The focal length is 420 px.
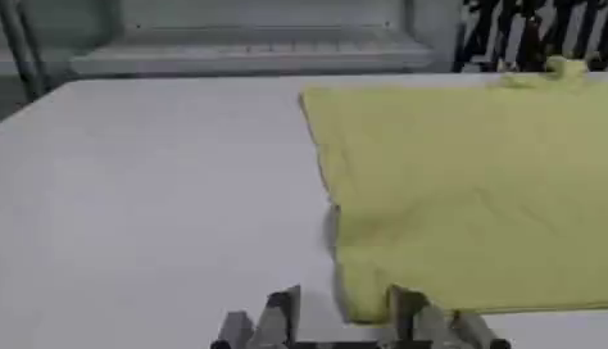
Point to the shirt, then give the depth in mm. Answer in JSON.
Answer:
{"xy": [526, 190], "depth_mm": 329}

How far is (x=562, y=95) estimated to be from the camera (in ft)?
1.82

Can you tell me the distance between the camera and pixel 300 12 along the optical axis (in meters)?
1.37

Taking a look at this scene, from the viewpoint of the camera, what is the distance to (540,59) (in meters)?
1.19

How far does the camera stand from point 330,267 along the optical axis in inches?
9.94

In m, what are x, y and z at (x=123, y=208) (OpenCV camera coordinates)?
(-0.133, 0.026, 0.318)

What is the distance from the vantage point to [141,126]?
472 millimetres

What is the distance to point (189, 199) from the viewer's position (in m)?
0.33

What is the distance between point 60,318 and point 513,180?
33.4 cm

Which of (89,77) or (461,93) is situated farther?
(89,77)

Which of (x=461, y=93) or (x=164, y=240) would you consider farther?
(x=461, y=93)

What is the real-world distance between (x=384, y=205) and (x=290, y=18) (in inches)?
46.72

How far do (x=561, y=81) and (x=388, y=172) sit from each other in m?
0.42

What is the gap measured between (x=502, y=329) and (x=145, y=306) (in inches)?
7.39

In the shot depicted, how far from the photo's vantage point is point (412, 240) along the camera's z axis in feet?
0.90

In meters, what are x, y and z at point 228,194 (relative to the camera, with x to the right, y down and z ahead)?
(-0.059, 0.016, 0.336)

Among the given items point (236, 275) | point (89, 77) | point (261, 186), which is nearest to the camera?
point (236, 275)

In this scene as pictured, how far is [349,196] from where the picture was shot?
321 mm
